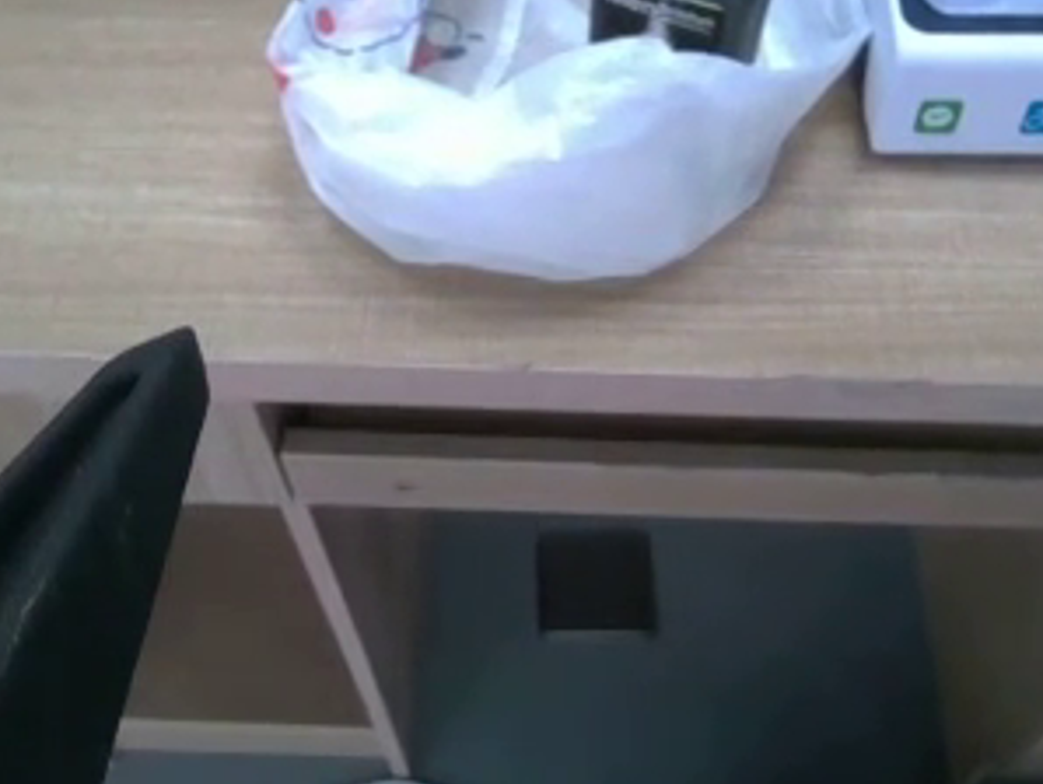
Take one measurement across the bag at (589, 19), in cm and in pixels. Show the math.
Real size ≈ 24.6 cm
Opposite edges: (281, 19), (862, 19)
Apparent size = 862 − 281 = 581 px
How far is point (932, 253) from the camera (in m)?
0.48
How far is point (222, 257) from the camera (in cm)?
47.3
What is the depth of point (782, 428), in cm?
52.8
